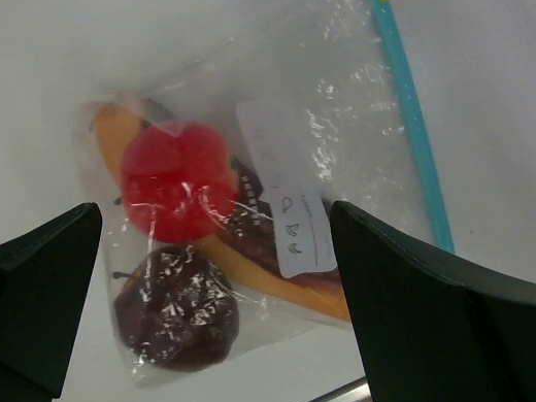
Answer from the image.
1. If a person described the red tomato ball @ <175, 179> as being to the left of the orange slice @ <320, 290> here, did they get it right?
Options: yes | no
yes
2. Sliding a ruler held flat across the picture from its top edge downward, which of the red tomato ball @ <175, 179> or the orange slice @ <320, 290> does the ruler reach first?
Options: the orange slice | the red tomato ball
the red tomato ball
3. Suppose the orange slice @ <320, 290> and the red tomato ball @ <175, 179> swapped spots. In the image, which side of the red tomato ball @ <175, 179> would the orange slice @ <320, 290> then be on: right or left?
Options: right | left
left
